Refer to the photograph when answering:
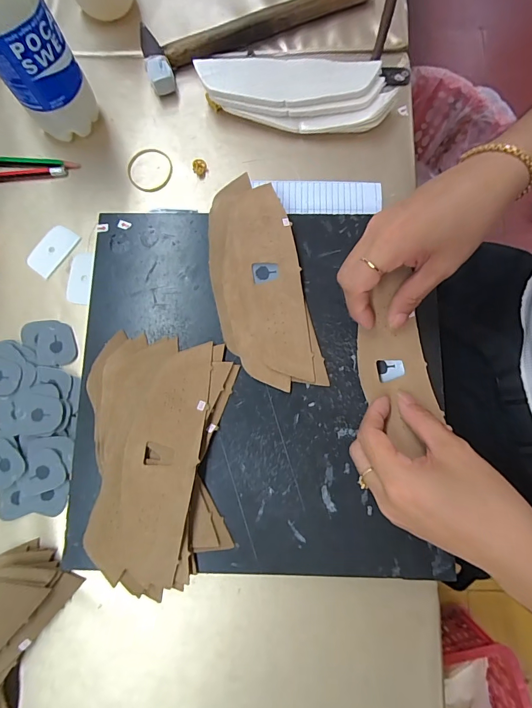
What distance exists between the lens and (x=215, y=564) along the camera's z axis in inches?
11.09

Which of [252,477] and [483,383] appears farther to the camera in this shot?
[483,383]

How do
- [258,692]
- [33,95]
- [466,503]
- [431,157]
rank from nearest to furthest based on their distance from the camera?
[466,503] < [258,692] < [33,95] < [431,157]

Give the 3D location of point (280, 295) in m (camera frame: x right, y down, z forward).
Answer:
(0.012, -0.049, 0.307)

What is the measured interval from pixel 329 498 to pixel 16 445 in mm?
268

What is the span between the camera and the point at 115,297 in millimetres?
322

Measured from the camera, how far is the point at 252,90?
0.347 m

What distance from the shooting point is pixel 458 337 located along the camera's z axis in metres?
0.331

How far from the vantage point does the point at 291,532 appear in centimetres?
28.6

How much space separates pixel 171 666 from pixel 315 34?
0.614 metres

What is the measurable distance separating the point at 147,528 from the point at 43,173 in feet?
1.149

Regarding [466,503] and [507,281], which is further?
[507,281]

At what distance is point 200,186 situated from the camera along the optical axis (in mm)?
367

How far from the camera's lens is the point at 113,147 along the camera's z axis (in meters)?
0.375

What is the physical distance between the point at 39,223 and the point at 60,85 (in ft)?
0.399

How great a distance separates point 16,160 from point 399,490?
45.6 centimetres

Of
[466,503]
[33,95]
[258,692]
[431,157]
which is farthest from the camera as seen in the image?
[431,157]

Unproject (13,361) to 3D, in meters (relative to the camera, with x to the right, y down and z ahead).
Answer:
(-0.225, 0.007, 0.326)

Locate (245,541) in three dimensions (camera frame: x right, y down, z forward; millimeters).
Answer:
(-16, 147, 285)

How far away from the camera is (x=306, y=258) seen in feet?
1.065

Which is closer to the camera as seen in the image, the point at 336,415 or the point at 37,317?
the point at 336,415

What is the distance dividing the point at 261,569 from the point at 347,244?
279 mm

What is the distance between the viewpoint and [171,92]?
1.250ft
